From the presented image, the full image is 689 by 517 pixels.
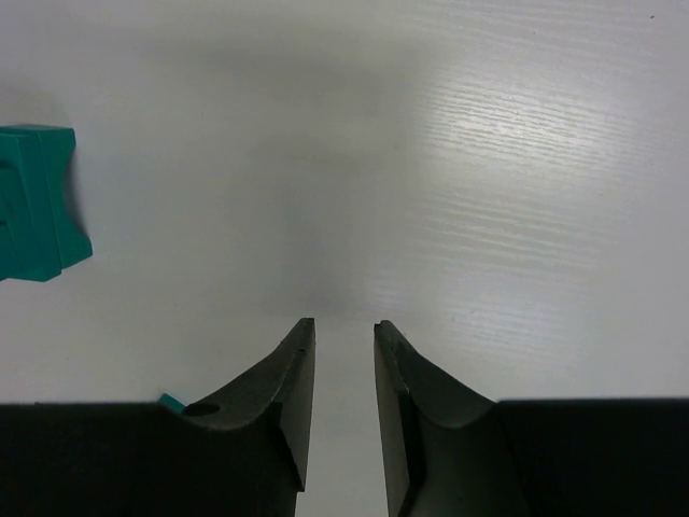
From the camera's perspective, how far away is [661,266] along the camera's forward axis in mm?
222

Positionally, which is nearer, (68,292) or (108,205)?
(108,205)

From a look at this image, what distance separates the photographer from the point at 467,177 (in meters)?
0.217

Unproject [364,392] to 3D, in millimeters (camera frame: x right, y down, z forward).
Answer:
(8, 82, 270)

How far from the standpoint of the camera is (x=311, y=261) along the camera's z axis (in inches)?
9.52

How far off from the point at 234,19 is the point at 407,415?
0.673 feet

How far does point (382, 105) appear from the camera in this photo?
0.209m

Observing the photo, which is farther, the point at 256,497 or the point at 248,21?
the point at 248,21

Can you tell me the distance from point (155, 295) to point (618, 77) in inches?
10.85

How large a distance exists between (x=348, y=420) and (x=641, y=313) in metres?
0.185

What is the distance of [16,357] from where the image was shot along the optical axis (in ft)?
0.955

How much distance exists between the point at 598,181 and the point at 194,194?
213 mm

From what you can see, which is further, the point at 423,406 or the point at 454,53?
the point at 454,53

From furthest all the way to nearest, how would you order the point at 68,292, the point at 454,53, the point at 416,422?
1. the point at 68,292
2. the point at 454,53
3. the point at 416,422

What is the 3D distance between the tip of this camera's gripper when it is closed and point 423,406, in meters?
0.078

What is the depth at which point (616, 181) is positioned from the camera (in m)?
0.210

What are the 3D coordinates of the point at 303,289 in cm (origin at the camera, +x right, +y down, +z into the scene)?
(-2.9, 1.5, 24.9)

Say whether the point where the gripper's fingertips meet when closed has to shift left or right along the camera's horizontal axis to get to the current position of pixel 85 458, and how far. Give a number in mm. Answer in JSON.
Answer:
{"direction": "left", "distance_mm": 17}

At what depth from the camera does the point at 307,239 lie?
0.238 meters

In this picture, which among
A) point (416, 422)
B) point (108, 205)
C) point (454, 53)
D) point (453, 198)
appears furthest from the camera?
point (108, 205)

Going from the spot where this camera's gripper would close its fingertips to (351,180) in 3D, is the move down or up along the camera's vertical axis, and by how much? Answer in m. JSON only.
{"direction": "up", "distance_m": 0.065}

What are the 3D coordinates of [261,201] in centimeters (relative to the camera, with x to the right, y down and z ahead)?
(-5.0, -3.4, 23.3)

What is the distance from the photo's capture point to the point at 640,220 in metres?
0.215

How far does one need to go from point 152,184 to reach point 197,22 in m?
0.088

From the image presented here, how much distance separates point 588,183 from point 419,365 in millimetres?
166

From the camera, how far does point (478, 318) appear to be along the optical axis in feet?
0.798

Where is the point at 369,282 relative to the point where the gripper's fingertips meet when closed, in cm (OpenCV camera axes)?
(1.3, -1.1, 9.4)
